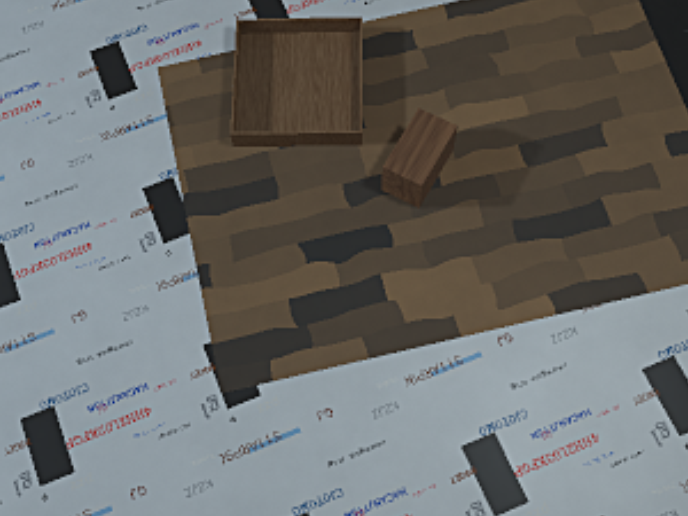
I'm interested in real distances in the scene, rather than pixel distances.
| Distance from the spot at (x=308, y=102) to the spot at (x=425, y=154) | 14.8 cm |
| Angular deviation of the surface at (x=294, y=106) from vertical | 90° |
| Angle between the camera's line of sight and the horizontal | 67° |
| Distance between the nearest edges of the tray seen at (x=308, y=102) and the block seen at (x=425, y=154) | 4.0 cm |
